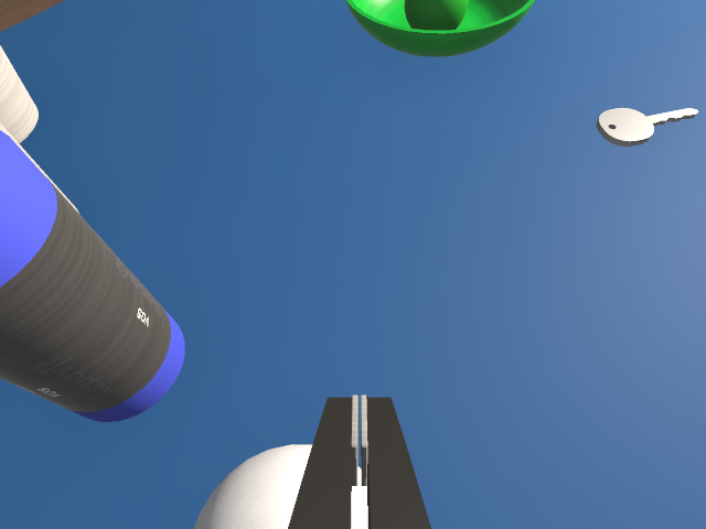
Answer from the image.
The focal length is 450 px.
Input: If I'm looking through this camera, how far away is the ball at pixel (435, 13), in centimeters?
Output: 27.0 centimeters
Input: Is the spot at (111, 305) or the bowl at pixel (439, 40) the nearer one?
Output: the spot at (111, 305)
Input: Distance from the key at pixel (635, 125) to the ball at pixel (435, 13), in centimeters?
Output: 13.2 centimeters
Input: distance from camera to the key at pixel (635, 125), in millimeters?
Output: 242 millimeters
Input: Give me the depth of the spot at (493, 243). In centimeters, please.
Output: 21.0 centimeters
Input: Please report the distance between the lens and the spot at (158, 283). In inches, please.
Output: 8.2 inches
